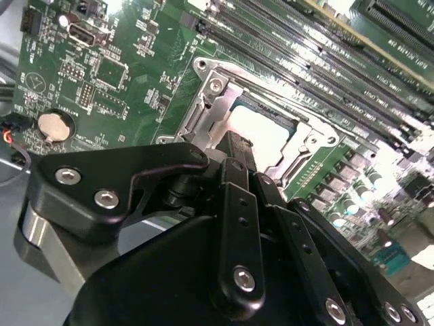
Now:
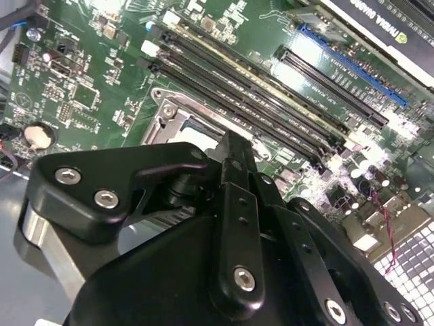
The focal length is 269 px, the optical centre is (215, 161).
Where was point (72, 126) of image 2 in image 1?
[95, 112]
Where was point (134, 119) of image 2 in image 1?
[171, 99]
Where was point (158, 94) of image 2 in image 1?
[201, 65]
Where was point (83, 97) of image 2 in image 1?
[108, 74]
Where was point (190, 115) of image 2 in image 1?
[243, 90]
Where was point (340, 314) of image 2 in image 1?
on the gripper
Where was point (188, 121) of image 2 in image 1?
[239, 99]
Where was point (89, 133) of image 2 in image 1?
[115, 120]
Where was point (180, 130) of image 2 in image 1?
[230, 110]
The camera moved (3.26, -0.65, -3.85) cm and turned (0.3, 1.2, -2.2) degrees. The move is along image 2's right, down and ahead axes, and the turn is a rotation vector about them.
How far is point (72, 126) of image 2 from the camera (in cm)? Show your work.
Same point in image 1: (95, 112)
Lens distortion: small
With the camera's turn undone = (95, 112) rotated by (-0.3, -1.2, 2.2) degrees = (90, 108)
Parallax in x = 90 - 72 = 18 px
Pixels from centre = 90 - 215 = -125 px
Depth = (focal length × move right - pixels from centre × move ahead) / parallax = (269 × 3.26 - (-125) × (-3.85)) / 18 = (876.94 - 481.25) / 18 = 395.69 / 18 = 22.0 cm
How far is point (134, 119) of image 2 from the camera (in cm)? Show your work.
Same point in image 1: (171, 99)
Lens distortion: small
With the camera's turn undone = (171, 99) rotated by (-0.3, -1.2, 2.2) degrees = (168, 99)
Parallax in x = 168 - 134 = 34 px
Pixels from centre = 168 - 215 = -47 px
Depth = (focal length × move right - pixels from centre × move ahead) / parallax = (269 × 3.26 - (-47) × (-3.85)) / 34 = (876.94 - 180.95) / 34 = 695.99 / 34 = 20.5 cm
